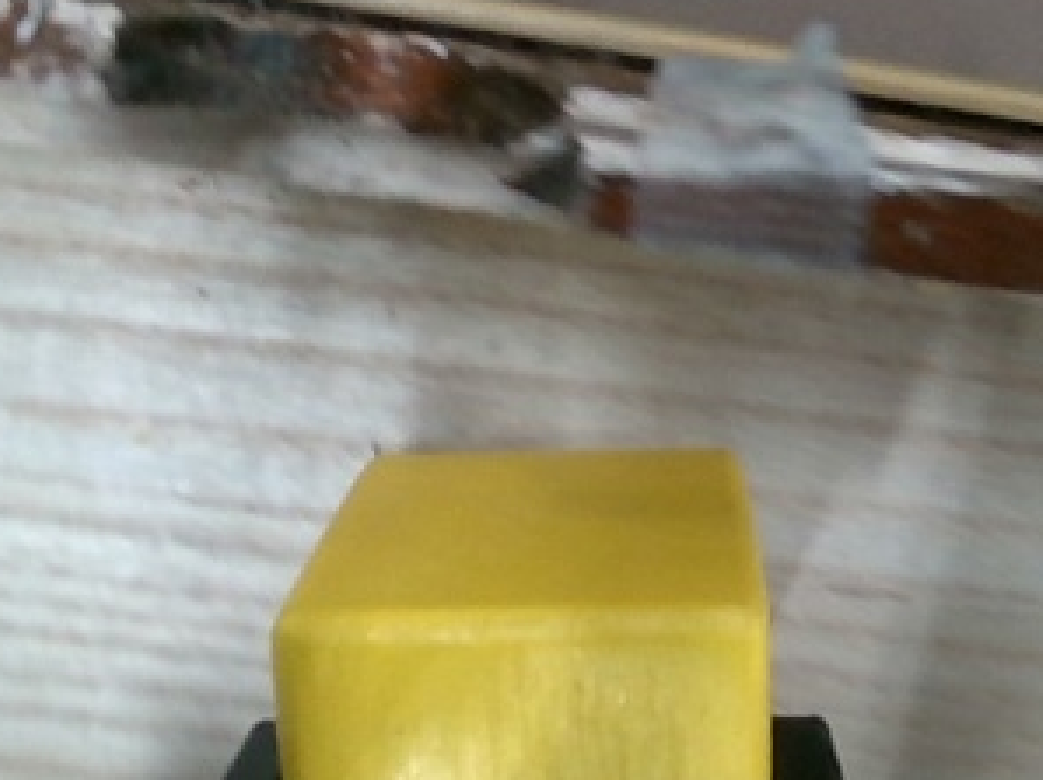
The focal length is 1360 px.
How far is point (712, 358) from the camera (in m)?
0.18
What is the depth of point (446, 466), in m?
0.17
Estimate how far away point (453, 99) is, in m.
0.12
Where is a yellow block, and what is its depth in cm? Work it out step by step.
Position in the image: (523, 634)
Edge pixels: (281, 746), (768, 746)
Apparent size = 768 - 281 = 487 px
Physical size ≈ 4.9 cm
Distance = focal length × physical size / apparent size = 1360 × 4.9 / 487 = 13.7 cm
